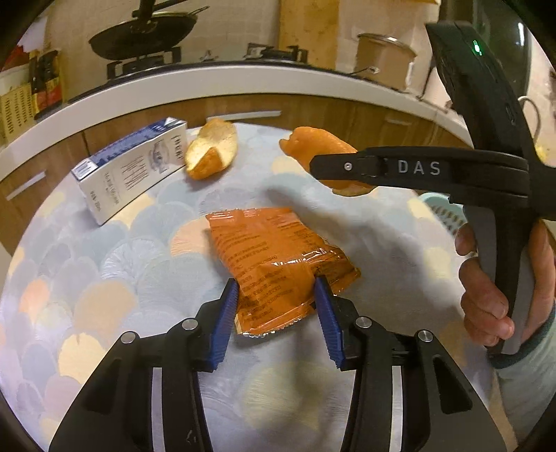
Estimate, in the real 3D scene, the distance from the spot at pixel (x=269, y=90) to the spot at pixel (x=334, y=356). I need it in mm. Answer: 398 millimetres
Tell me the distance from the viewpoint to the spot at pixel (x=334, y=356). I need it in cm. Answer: 6.8 centimetres
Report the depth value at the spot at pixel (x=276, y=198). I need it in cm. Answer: 21.3 centimetres
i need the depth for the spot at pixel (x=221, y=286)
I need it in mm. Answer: 141 millimetres
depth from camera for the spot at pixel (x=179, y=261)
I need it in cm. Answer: 14.9 centimetres
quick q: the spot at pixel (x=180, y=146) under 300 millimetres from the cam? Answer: yep
